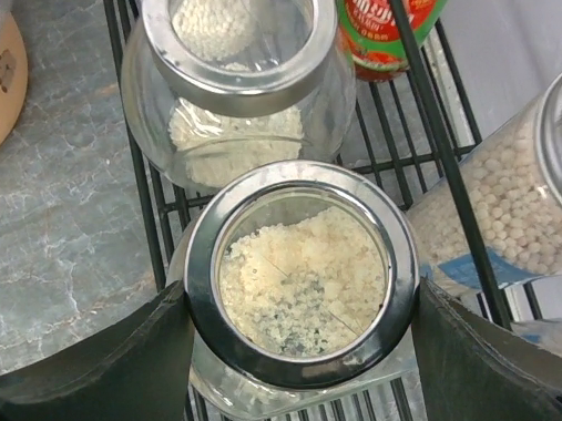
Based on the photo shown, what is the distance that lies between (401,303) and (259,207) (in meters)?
0.050

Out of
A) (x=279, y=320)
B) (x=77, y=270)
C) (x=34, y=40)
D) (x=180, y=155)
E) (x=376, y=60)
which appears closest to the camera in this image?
(x=279, y=320)

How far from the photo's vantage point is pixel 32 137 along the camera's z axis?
1.360ft

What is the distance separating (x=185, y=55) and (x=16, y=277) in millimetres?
299

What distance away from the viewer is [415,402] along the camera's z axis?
1.195ft

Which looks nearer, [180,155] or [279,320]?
[279,320]

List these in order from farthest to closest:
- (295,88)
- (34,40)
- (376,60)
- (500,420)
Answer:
(34,40)
(376,60)
(295,88)
(500,420)

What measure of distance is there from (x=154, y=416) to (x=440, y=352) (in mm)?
66

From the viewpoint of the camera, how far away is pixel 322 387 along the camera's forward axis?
12.7 centimetres

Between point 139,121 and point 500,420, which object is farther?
point 139,121

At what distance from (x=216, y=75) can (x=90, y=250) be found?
0.900 ft

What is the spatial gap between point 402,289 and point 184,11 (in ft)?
0.388

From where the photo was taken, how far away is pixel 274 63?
0.168m

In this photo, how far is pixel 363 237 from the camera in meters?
0.143

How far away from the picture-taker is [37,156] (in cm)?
41.0

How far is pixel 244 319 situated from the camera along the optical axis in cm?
13.4

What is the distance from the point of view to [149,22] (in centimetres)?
16.5

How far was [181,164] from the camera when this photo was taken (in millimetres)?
204

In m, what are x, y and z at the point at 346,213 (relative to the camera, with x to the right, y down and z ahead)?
(0.020, 0.001, 0.145)

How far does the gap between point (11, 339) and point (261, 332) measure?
316 mm

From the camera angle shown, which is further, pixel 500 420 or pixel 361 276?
pixel 361 276

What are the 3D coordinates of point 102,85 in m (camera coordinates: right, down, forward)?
(-0.154, -0.108, 0.431)

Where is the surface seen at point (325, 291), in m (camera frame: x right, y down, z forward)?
(0.013, 0.024, 0.138)
